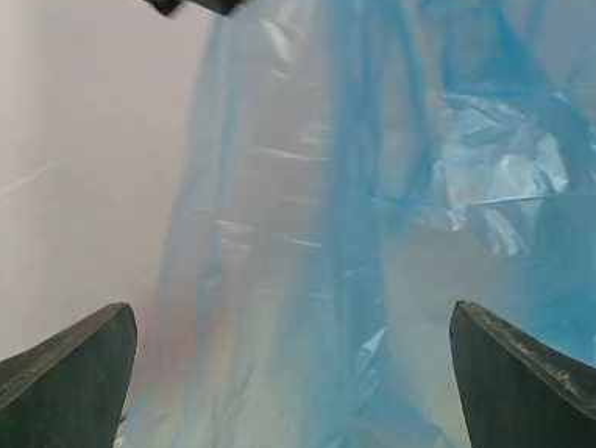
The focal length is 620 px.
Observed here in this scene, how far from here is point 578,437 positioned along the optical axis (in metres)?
0.084

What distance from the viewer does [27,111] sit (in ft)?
1.946

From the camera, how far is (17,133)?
1.940 feet

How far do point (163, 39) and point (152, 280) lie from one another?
0.296 meters

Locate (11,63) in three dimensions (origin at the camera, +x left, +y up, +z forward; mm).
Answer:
(266, 149, 569)

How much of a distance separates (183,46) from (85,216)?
0.230 metres

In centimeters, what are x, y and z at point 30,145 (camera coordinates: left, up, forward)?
(26.4, 7.7, 60.5)

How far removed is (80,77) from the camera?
0.630 m

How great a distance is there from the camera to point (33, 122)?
602 millimetres

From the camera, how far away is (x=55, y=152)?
62.9cm

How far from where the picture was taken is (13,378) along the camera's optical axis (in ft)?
0.314

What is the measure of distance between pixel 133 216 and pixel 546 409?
68.4 centimetres

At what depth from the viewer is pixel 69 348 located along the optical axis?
11.1 centimetres

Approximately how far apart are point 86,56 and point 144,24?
83 millimetres

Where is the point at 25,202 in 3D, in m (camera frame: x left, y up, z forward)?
(0.275, 0.022, 0.617)

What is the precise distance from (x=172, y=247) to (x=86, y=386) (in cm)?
66.3

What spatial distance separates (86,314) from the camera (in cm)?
71.6

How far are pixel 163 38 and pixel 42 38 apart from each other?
0.491 feet
